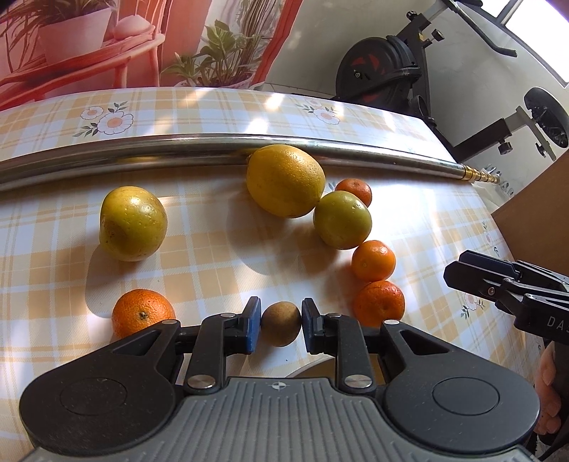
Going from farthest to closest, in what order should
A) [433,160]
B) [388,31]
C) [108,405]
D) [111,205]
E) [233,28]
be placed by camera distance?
1. [388,31]
2. [233,28]
3. [433,160]
4. [111,205]
5. [108,405]

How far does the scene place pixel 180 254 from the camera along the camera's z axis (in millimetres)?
176

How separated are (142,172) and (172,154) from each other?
0.03 metres

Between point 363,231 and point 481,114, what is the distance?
1.21 meters

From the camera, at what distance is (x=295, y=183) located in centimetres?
18.5

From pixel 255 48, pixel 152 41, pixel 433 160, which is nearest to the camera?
pixel 433 160

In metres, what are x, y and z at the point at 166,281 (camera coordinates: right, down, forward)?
(-0.074, 0.027, 0.163)

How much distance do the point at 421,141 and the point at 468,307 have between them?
32.3cm

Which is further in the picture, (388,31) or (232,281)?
(388,31)

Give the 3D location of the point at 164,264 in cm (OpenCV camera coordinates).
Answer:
(-7.7, 1.6, 16.8)

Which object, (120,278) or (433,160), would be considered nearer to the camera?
(120,278)

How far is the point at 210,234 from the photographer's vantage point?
191mm

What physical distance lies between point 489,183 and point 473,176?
0.591ft

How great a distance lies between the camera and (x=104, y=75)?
1.188ft

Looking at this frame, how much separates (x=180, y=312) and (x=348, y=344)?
115 mm

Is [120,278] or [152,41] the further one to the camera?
[152,41]

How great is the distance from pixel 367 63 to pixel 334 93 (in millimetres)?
376

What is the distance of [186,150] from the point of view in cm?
19.3

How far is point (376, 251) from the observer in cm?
19.6

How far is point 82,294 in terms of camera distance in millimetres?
136

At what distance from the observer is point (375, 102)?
40.05 inches

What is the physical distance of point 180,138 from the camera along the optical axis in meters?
0.19

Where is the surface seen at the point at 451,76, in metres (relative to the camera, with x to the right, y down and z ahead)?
(0.823, -0.789, 0.891)
